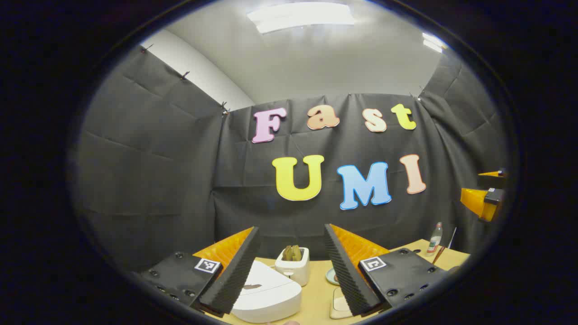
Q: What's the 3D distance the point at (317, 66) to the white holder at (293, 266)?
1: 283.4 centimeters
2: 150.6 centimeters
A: 1
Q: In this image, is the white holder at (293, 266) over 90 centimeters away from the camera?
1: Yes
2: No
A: 2
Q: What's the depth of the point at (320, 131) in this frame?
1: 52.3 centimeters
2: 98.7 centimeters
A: 2
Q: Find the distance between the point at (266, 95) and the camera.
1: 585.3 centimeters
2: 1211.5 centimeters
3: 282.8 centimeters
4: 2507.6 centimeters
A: 3
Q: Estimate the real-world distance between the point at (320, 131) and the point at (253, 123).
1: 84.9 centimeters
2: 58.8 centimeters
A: 2
